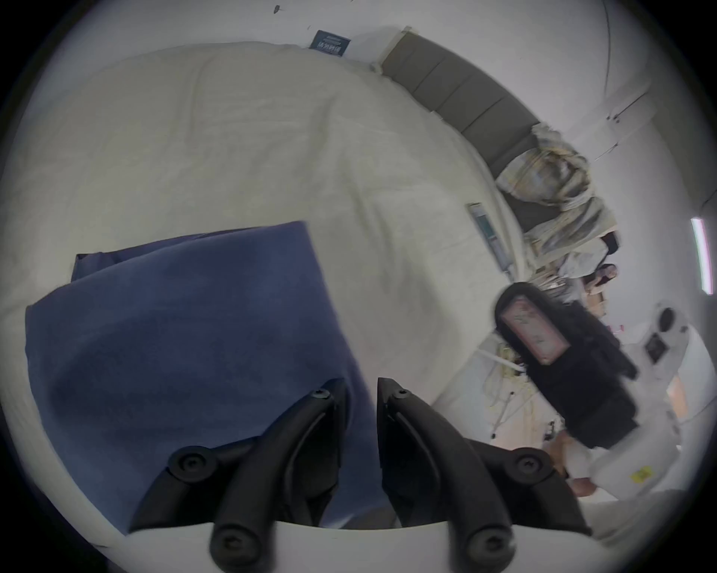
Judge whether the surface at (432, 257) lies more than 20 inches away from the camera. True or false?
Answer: False
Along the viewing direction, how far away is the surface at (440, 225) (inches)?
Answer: The depth of the surface at (440, 225) is 11.8 inches.
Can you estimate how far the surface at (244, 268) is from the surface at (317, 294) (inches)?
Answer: The real-world distance between the surface at (317, 294) and the surface at (244, 268) is approximately 2.3 inches.
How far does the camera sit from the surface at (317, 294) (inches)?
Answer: The estimated depth of the surface at (317, 294) from the camera is 6.4 inches.
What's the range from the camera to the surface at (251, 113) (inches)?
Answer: Along the camera's viewing axis, the surface at (251, 113) is 7.6 inches out.
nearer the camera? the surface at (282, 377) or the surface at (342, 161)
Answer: Of the surface at (282, 377) and the surface at (342, 161), the one in front from the camera's view is the surface at (282, 377).
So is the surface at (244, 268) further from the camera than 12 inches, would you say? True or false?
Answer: False
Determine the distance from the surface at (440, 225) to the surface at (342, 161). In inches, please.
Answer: Straight-line distance, the surface at (440, 225) to the surface at (342, 161): 6.7 inches.
